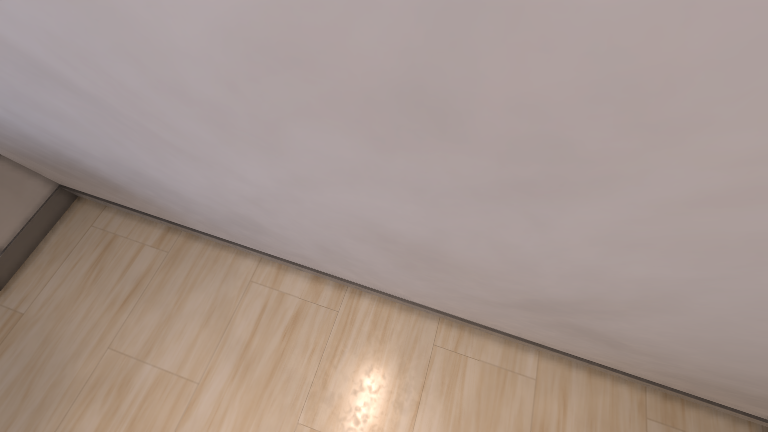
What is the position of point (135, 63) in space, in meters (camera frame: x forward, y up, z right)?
(0.327, 0.166, -0.271)

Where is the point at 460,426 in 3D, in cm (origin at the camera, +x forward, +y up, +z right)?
(107.6, -75.5, 27.4)

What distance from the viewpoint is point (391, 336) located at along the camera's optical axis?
1.19 metres

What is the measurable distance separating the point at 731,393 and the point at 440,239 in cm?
104.7

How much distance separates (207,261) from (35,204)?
2.499 feet

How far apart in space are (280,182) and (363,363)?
2.972 feet

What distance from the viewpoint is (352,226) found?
586 millimetres

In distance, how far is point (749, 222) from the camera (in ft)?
0.83

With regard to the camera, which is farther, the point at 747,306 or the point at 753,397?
the point at 753,397

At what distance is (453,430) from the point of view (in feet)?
3.51

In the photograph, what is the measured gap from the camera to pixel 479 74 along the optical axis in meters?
0.21

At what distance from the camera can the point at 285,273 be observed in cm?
128.6

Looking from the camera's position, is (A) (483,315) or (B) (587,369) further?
(B) (587,369)

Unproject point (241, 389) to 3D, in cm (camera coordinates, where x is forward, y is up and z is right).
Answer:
(111.4, -64.4, -52.9)

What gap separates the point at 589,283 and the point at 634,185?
27.4 centimetres

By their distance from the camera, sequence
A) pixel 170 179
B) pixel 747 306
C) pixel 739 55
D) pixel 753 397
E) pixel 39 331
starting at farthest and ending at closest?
pixel 39 331 → pixel 753 397 → pixel 170 179 → pixel 747 306 → pixel 739 55

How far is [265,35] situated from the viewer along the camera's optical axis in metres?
0.24

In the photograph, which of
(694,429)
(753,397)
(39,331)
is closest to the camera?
(753,397)

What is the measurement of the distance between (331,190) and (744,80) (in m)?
0.41

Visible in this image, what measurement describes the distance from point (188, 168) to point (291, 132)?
36.1cm

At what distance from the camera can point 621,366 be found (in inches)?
39.27

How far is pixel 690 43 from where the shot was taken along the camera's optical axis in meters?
0.15

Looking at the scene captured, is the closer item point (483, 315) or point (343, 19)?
point (343, 19)
